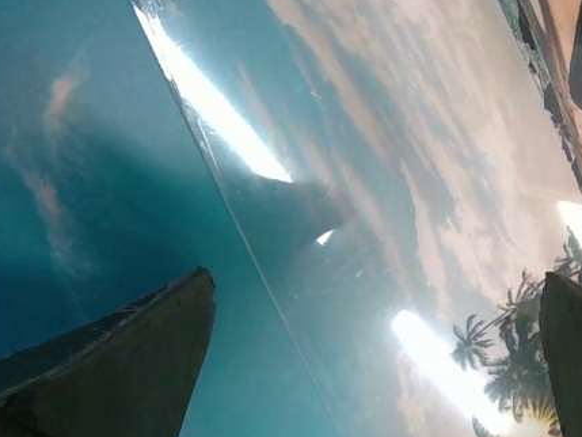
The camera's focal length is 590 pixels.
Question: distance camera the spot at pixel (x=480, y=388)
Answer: It's about 21.7cm away.

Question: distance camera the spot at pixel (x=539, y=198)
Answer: It's about 21.2cm away.

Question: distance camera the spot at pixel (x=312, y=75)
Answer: It's about 15.8cm away.

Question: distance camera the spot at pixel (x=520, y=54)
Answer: It's about 19.2cm away.

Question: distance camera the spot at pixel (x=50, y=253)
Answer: It's about 13.8cm away.

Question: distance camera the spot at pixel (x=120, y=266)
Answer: It's about 14.6cm away.

